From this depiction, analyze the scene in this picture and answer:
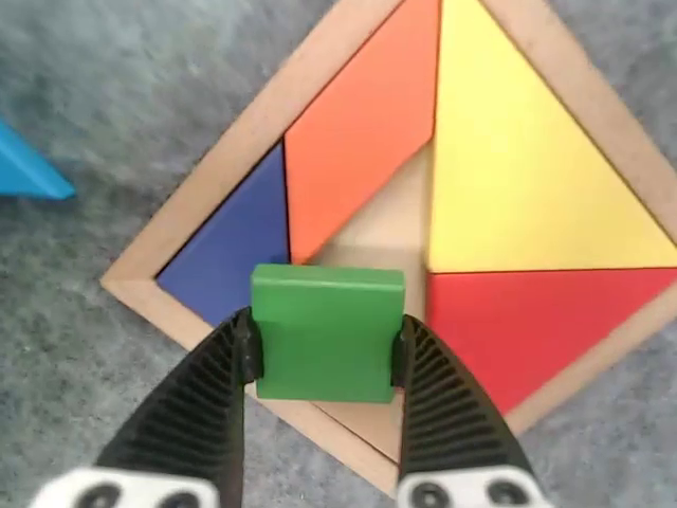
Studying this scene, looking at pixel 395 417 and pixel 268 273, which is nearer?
pixel 268 273

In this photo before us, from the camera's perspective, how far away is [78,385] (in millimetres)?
146

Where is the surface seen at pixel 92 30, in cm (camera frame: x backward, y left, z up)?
(-11.2, 6.1, 5.3)

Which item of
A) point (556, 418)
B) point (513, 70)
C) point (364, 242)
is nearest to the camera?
point (513, 70)

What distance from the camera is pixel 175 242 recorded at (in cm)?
12.1

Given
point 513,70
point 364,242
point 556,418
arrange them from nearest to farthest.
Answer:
point 513,70 < point 364,242 < point 556,418

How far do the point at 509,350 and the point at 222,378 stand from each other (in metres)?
0.08

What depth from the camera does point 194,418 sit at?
8.8 centimetres

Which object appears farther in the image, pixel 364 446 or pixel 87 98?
pixel 364 446

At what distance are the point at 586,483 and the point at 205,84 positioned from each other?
7.00 inches

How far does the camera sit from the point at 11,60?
0.372 ft

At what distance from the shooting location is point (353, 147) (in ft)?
0.38

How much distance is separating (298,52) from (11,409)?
13.9 centimetres

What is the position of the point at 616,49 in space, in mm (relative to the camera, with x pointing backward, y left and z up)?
(-119, -66, 51)

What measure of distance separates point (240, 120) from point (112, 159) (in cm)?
3.8

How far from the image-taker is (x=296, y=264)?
12.5cm

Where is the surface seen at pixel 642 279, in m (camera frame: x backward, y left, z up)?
(-0.131, -0.080, -0.007)

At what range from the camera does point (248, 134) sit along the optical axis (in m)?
0.11

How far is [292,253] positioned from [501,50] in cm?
6.9

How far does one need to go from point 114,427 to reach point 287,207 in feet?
0.31

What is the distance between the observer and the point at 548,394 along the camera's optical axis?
143 millimetres

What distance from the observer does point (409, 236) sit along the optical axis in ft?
0.43

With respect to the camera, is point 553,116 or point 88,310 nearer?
point 553,116
